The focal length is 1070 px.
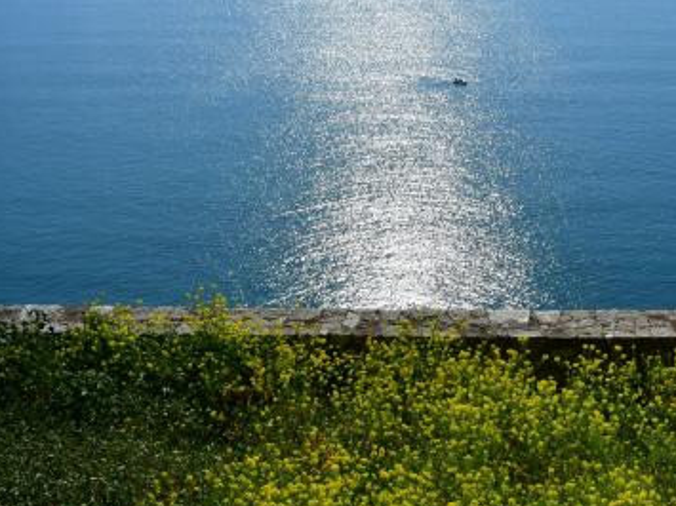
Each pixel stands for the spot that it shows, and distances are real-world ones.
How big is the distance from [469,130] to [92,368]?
161 ft

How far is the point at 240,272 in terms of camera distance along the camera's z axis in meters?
44.3

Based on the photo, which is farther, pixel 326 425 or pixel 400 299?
pixel 400 299

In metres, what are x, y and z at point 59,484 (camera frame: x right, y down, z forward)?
(-2.31, 1.94, 9.49)

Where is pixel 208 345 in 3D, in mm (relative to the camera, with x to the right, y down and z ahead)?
(-1370, 987, 11863)

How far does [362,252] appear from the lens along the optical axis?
45873mm

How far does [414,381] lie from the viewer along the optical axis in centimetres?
1131

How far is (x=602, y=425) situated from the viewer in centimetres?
1011

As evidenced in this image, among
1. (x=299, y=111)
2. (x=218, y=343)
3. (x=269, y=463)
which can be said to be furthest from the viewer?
(x=299, y=111)

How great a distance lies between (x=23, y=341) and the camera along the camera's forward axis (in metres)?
12.0

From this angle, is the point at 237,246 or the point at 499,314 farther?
the point at 237,246

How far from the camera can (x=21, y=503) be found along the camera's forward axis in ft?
30.5

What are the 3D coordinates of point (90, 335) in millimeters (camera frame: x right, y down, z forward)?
(-2612, 876, 11943)

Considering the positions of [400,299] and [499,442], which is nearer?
[499,442]

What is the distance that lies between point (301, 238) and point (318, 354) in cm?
3545

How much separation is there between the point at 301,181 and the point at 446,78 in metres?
19.5

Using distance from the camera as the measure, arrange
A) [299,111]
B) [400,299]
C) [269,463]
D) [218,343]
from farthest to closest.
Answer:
[299,111], [400,299], [218,343], [269,463]

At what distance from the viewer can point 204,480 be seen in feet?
31.7

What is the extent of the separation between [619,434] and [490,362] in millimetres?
1614

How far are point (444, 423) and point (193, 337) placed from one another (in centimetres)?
309

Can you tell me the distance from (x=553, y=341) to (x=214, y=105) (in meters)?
55.8

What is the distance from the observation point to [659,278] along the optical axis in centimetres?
4230

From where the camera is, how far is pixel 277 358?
38.3ft
